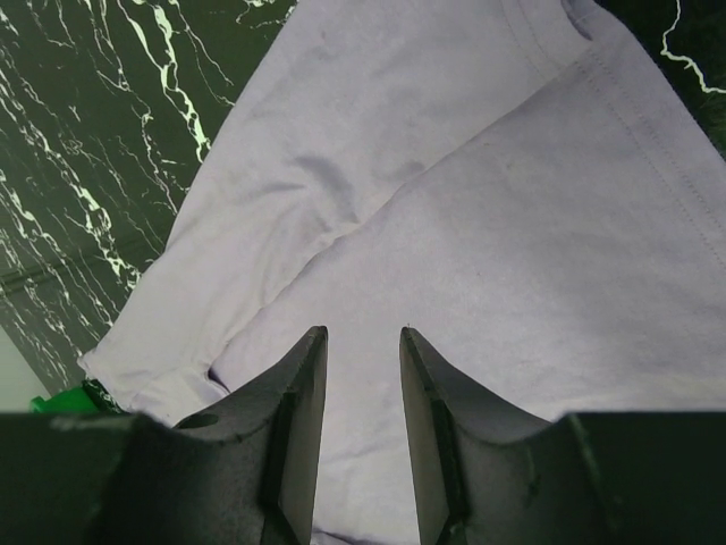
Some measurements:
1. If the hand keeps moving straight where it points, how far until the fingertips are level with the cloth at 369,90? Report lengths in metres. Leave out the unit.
0.141
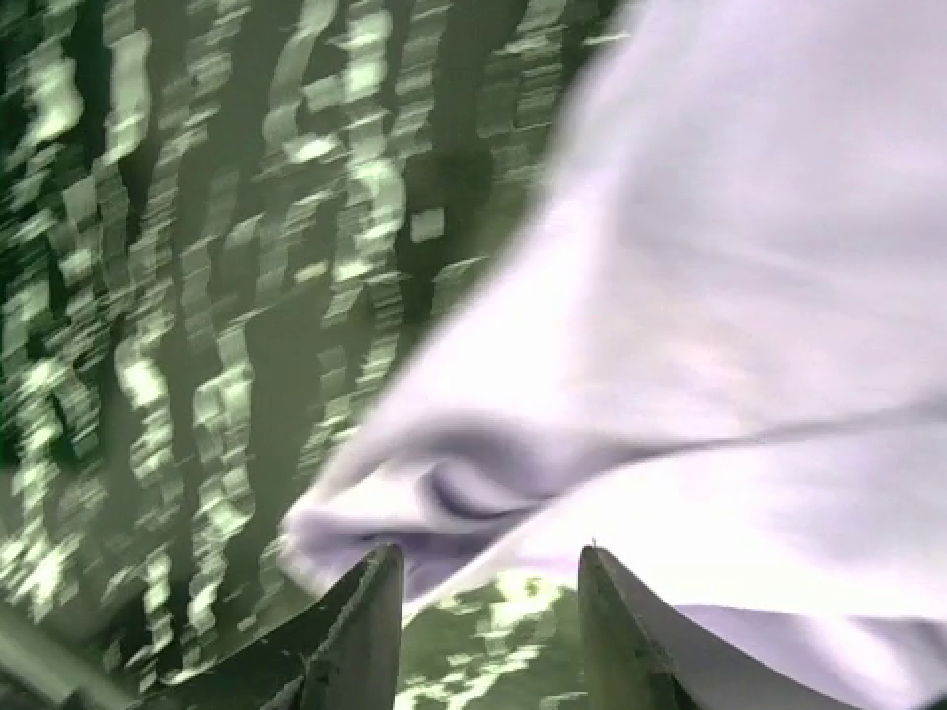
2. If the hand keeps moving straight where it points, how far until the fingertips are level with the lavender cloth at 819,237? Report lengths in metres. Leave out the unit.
0.091
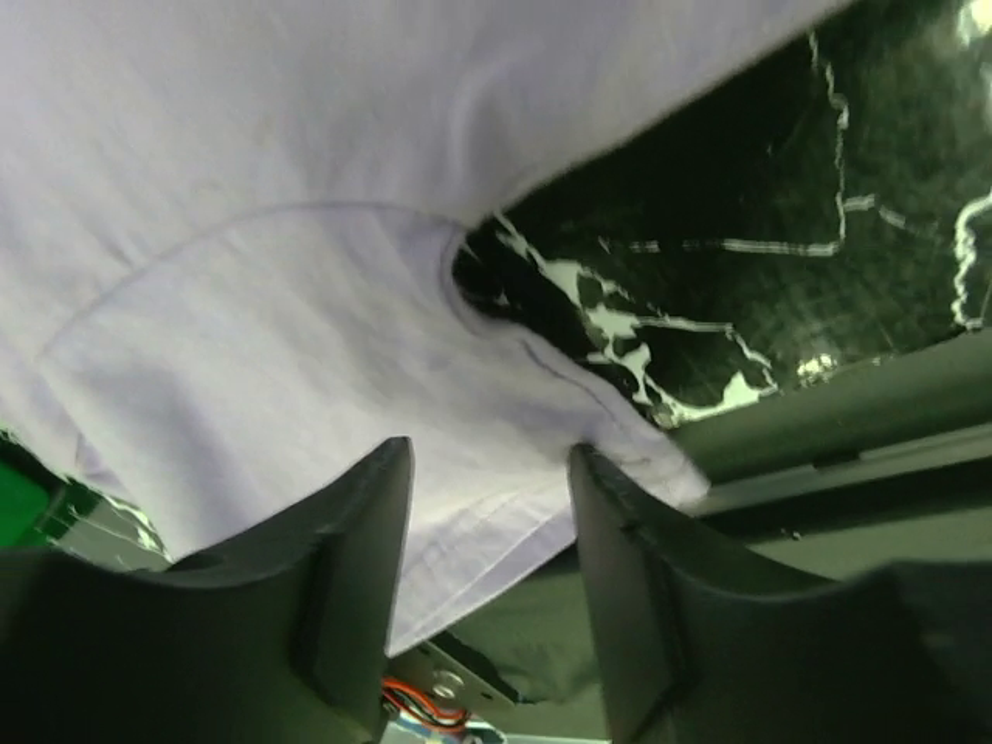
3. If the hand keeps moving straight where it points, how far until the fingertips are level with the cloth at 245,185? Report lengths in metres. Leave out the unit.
0.029
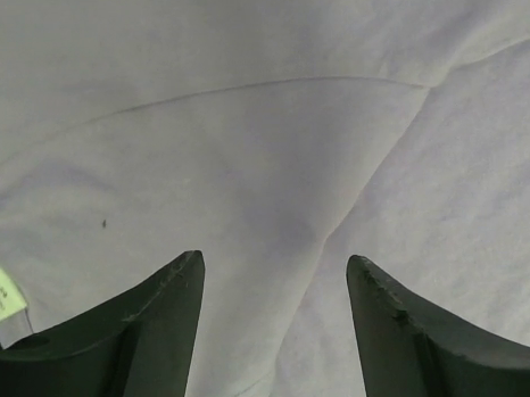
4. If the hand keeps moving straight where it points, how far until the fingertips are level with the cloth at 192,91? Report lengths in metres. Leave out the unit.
0.074
